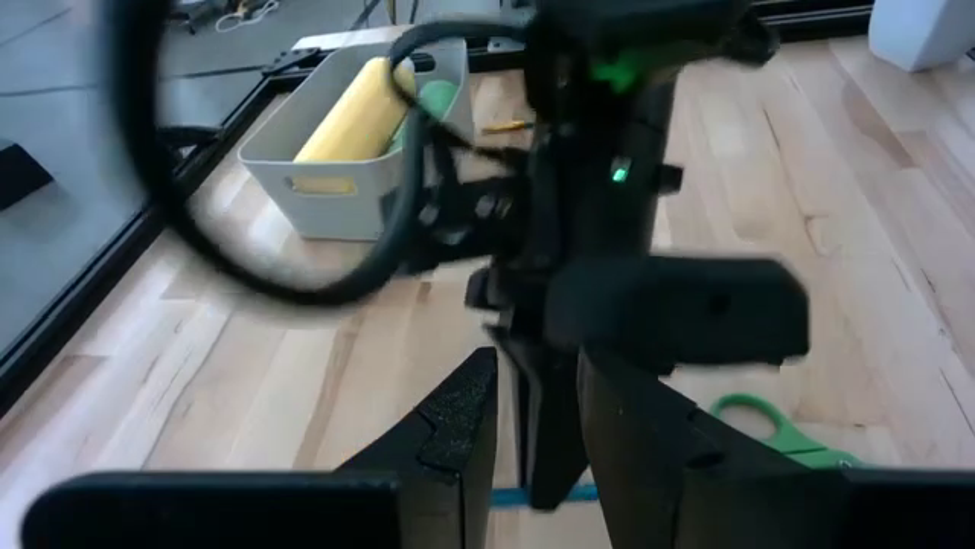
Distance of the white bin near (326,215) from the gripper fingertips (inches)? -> 12.3 inches
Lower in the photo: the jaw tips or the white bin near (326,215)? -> the jaw tips
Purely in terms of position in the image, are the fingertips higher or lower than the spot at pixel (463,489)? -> higher
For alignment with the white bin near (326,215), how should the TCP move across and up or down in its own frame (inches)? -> left: 5.5 inches, then down: 1.1 inches
